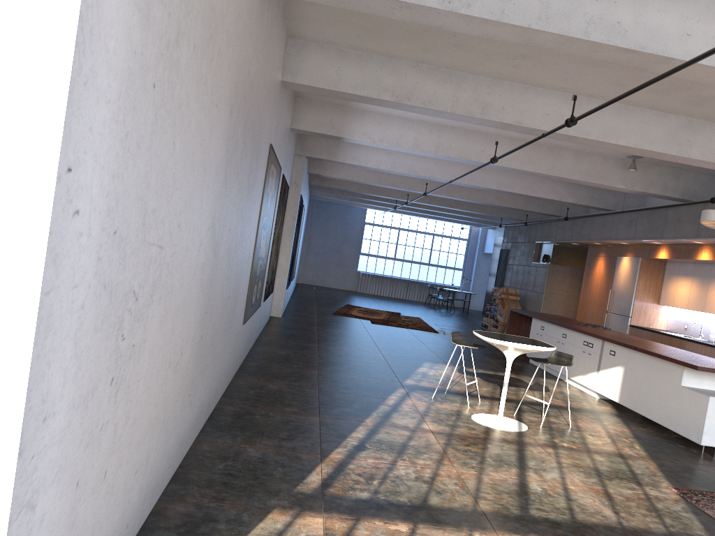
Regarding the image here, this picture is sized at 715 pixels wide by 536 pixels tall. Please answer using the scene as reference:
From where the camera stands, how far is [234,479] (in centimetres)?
408

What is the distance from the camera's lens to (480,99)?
7.51m

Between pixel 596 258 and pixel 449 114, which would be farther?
pixel 596 258

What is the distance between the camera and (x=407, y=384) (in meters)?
8.19

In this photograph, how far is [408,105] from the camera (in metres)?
7.48

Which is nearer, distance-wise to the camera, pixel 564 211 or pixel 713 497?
pixel 713 497

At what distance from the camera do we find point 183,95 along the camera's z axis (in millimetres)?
2730

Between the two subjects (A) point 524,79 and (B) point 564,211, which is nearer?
(A) point 524,79

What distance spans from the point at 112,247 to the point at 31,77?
0.67m

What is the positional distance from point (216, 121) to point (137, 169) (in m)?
1.46

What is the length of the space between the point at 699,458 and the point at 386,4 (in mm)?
5635

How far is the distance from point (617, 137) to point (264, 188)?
14.4 ft

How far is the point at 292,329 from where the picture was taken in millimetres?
11731

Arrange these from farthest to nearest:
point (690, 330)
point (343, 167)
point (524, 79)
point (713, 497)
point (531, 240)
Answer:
point (531, 240) → point (343, 167) → point (690, 330) → point (524, 79) → point (713, 497)

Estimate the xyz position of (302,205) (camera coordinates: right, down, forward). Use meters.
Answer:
(-2.06, -1.93, 15.72)

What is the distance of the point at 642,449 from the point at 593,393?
114 inches

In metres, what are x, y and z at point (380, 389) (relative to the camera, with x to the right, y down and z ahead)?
(-0.04, 1.33, 7.62)

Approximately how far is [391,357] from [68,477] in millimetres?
8289

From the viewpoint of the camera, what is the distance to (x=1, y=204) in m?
1.55

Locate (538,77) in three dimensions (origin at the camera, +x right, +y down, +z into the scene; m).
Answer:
(1.81, -2.38, 7.23)

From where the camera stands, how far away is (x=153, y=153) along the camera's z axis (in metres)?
2.40

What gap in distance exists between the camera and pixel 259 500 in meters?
3.83

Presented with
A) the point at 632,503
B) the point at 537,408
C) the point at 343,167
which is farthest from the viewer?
the point at 343,167
